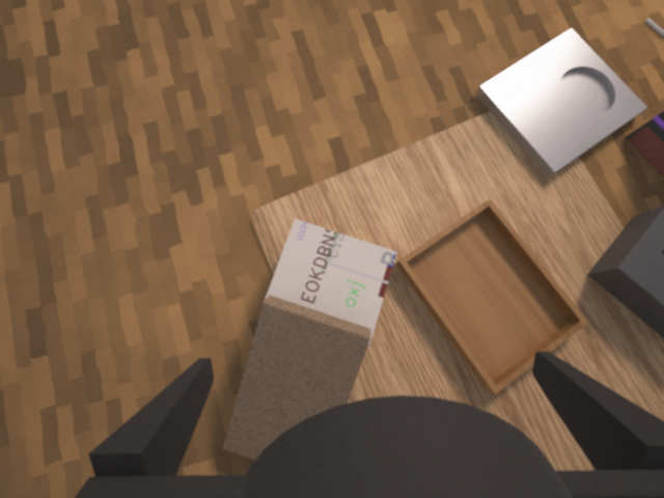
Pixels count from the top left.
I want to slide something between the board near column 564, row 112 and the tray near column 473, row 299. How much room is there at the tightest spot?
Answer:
Roughly 2 inches.
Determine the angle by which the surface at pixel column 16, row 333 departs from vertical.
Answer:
Roughly 90 deg.
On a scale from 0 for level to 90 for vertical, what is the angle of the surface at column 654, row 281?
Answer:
Roughly 0 deg.
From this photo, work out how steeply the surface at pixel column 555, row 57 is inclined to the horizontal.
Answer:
Roughly 0 deg.
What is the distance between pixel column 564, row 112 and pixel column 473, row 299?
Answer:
Roughly 6 inches.
